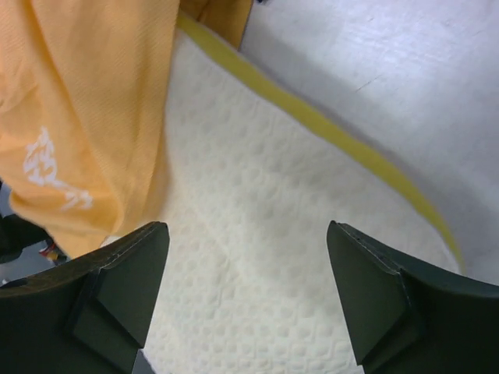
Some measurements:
How far forward along the approach axis does the pillowcase seen at [86, 117] sit relative to the gripper's fingertips? No need to be exact.
Answer:
4 inches.
How far does the arm still need to advance before the fingertips are even with the dimpled pillow seen at [272, 233]? No need to be exact.
Answer:
1 inch.
is the pillowcase seen at [86, 117] more right than the gripper fingers
Answer:
Nope.
Based on this wrist cam shot, is the dimpled pillow seen at [272, 233] left of where the TCP is now?
Answer:
Nope.
